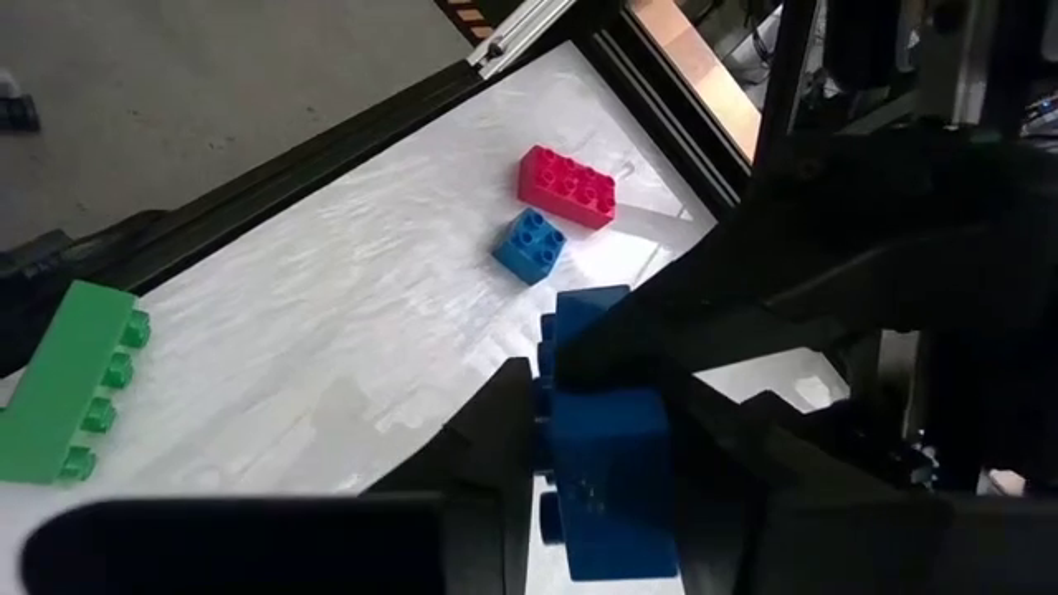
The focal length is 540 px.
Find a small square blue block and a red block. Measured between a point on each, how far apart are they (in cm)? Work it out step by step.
Small square blue block: at (526, 250), depth ≈ 30.9 cm
Red block: at (564, 187), depth ≈ 33.5 cm
Gap in the image plane ≈ 4.8 cm
Depth gap = 33.5 - 30.9 = 2.6 cm
Straight-line distance = √(gap in the image plane² + depth gap²) = √(4.8² + 2.6²) = 5.5 cm
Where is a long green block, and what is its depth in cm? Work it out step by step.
Position in the image: (60, 410)
Opposite edges: (29, 481), (111, 290)
Size in pixels = √((111 - 29)² + (481 - 290)²) = 208 px
Physical size ≈ 6.3 cm
Distance = focal length · physical size / size in pixels = 540 · 6.3 / 208 = 16.4 cm
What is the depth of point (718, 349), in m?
0.10
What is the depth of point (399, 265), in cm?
28.3
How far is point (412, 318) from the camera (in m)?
0.28
